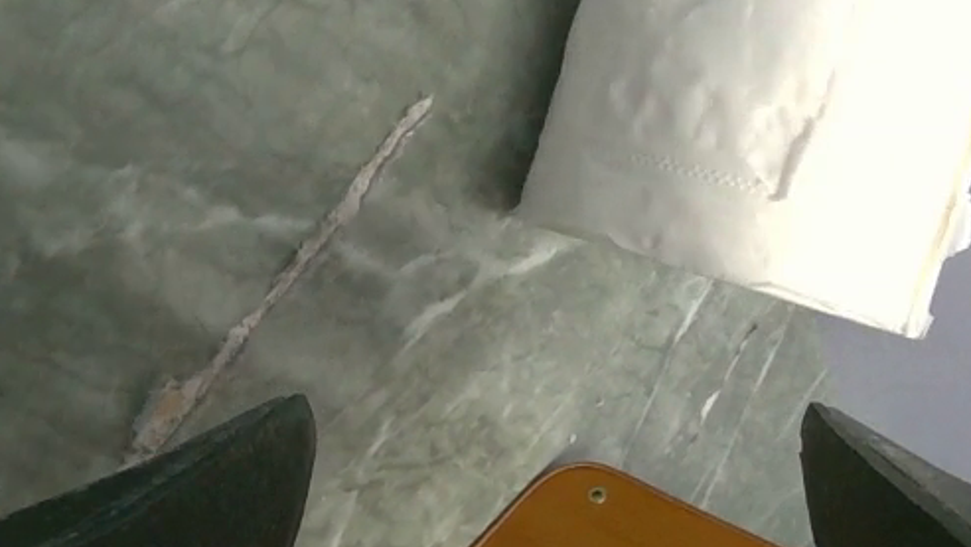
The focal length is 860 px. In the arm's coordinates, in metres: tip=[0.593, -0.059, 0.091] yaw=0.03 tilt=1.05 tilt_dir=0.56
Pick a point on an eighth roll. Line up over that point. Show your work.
Eighth roll: pixel (782, 76)
Where the gripper would land: (300, 322)
Offset right in the image ≈ 0.059 m
Offset up in the image ≈ 0.052 m
Image right, in the arm's axes = (cos(yaw), sin(yaw)) = (cos(0.03), sin(0.03)) = (1.000, 0.030)
Image up, in the arm's axes = (-sin(yaw), cos(yaw)) = (-0.030, 1.000)
Move = offset right × image right + offset up × image up = 0.059 × (1.000, 0.030) + 0.052 × (-0.030, 1.000) = (0.057, 0.054) m
Goal = tip + move = (0.593, -0.059) + (0.057, 0.054) = (0.650, -0.005) m
Length of the move = √(0.057² + 0.054²) = 0.079 m
Already lined up (within 0.02 m)? 0.079 ≥ 0.02, so no
